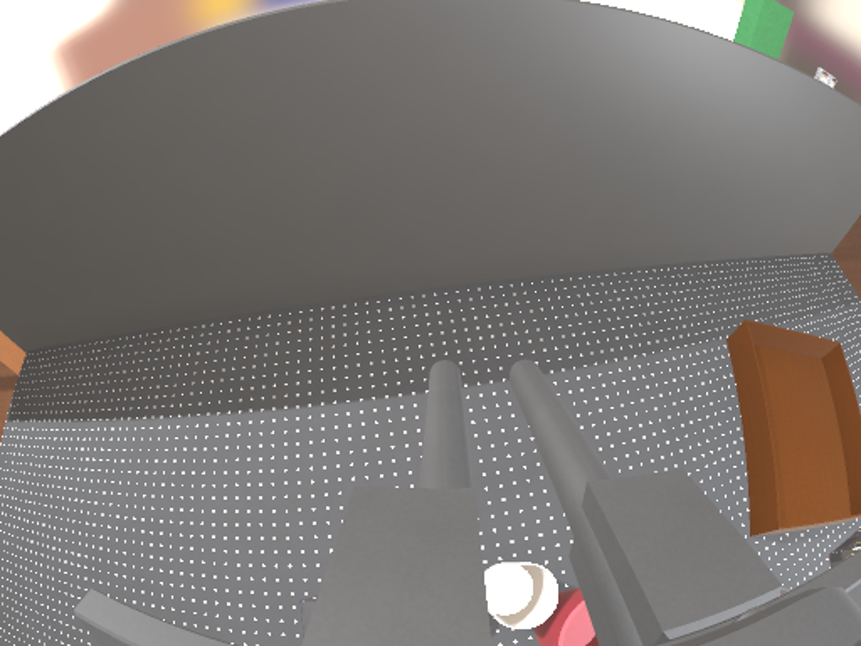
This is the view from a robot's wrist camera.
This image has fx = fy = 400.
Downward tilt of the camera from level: 56 deg
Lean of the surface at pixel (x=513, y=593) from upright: 90 deg
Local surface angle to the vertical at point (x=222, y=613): 90 deg
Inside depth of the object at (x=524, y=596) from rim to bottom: 3.6 in
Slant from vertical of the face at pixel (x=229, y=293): 0 deg
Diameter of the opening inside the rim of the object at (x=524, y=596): 2.3 in
